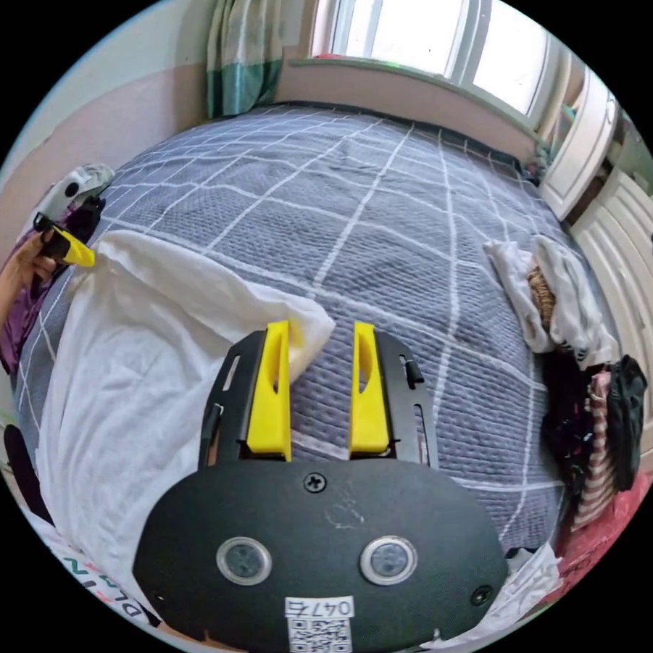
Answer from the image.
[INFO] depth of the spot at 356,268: 28 cm
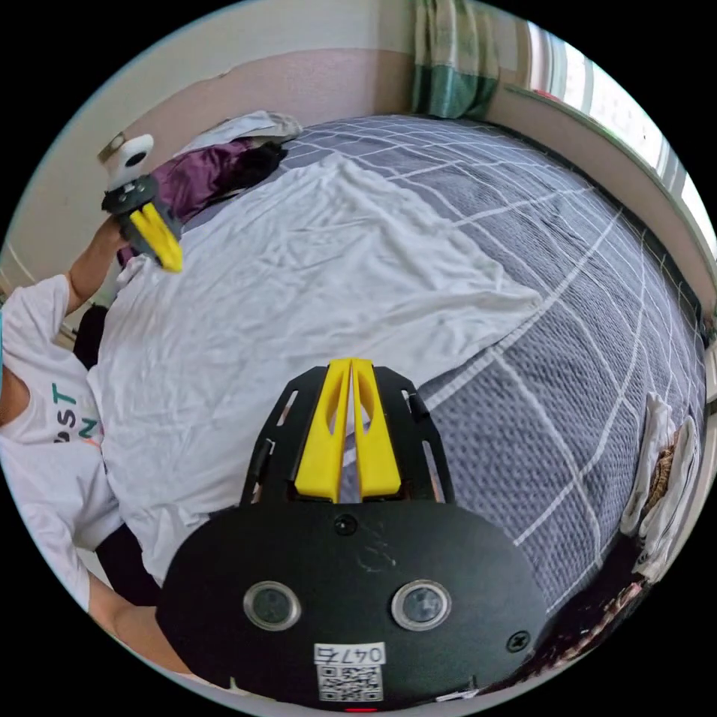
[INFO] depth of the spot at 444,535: 4 cm
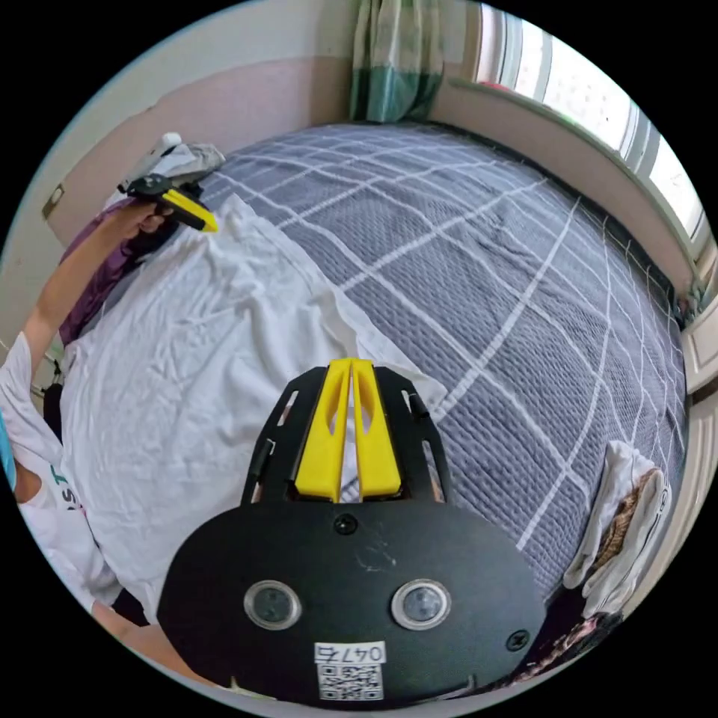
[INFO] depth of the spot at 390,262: 28 cm
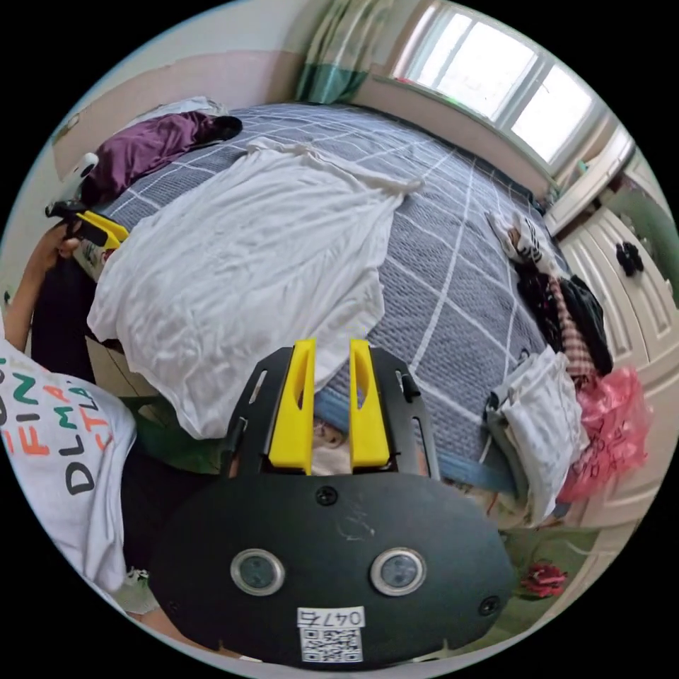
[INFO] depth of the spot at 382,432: 7 cm
